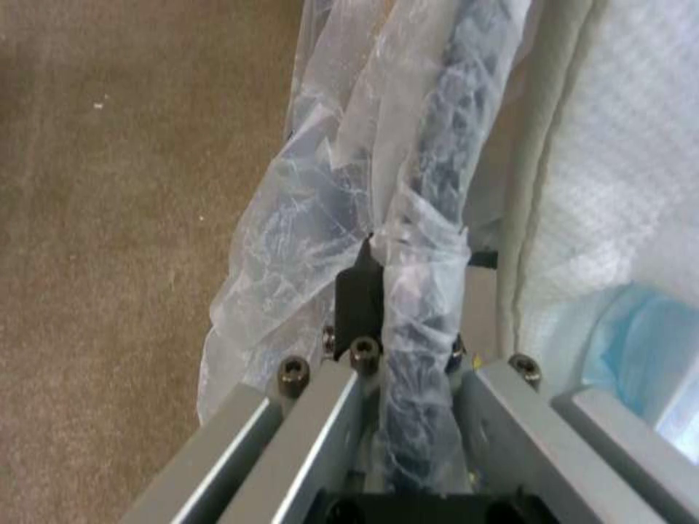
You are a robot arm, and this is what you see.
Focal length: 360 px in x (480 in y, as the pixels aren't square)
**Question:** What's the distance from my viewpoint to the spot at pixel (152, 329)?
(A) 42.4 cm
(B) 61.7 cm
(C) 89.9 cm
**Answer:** A

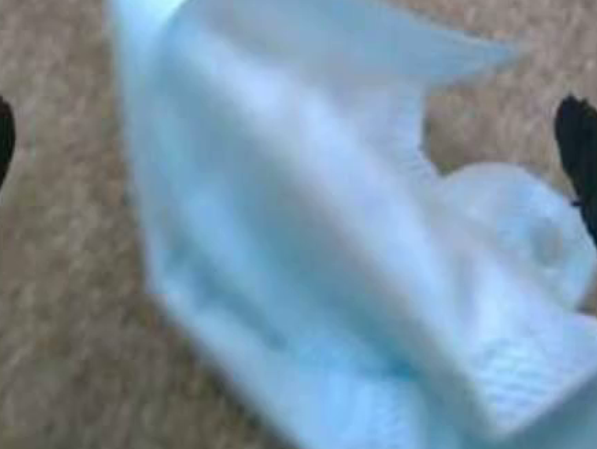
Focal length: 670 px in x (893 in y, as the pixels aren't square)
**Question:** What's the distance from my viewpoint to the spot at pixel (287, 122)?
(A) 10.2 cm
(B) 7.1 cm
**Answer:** A

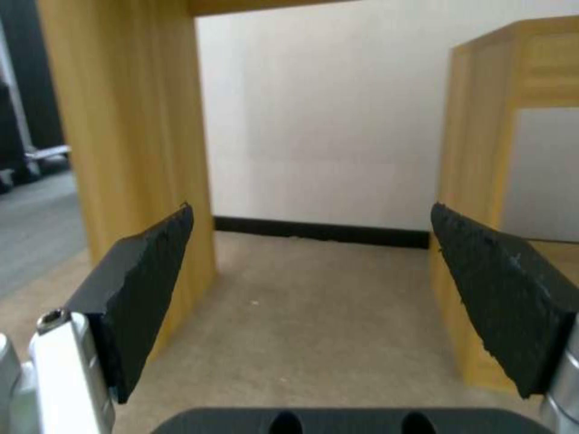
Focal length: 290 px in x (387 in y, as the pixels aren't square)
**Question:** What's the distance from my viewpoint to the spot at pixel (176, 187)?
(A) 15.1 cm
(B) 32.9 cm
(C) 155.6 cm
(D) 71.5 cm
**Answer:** D

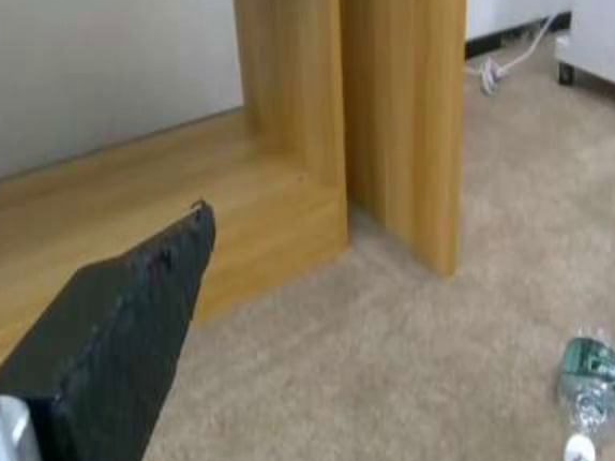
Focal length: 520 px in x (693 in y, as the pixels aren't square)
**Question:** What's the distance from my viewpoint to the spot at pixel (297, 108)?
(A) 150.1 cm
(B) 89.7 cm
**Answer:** B

